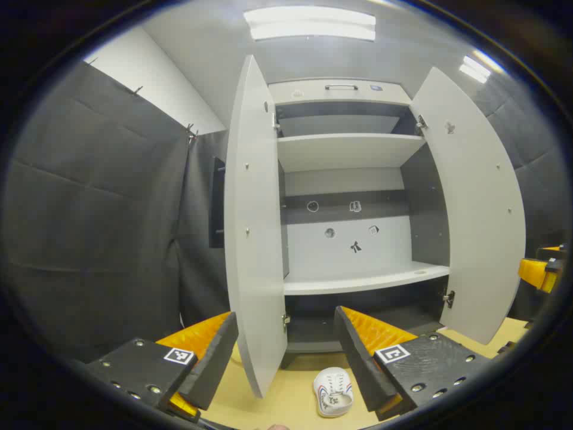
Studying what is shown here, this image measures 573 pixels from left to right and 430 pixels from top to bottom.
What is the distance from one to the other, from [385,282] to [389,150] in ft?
1.642

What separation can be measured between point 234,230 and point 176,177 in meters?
1.000

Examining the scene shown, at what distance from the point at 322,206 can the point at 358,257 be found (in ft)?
0.875

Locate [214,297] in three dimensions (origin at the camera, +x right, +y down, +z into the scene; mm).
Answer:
(-381, 493, 876)

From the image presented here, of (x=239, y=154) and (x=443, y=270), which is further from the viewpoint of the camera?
(x=443, y=270)

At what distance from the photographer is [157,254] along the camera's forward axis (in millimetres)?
829

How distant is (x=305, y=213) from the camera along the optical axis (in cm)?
74.9

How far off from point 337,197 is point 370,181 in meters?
0.159

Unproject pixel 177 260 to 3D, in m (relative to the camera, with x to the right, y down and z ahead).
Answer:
(-0.584, 0.277, 0.879)

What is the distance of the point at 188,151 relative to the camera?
40.13 inches

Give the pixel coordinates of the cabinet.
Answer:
(348,152)

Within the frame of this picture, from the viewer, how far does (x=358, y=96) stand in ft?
1.741

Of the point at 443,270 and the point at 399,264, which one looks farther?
the point at 399,264

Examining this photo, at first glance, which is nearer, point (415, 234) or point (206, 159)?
point (415, 234)

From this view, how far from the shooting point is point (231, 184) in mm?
228

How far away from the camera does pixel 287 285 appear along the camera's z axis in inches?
19.75

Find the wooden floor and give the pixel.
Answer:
(286, 395)

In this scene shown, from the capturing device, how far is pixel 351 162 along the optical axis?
0.701 metres

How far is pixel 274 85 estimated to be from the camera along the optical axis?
1.943ft
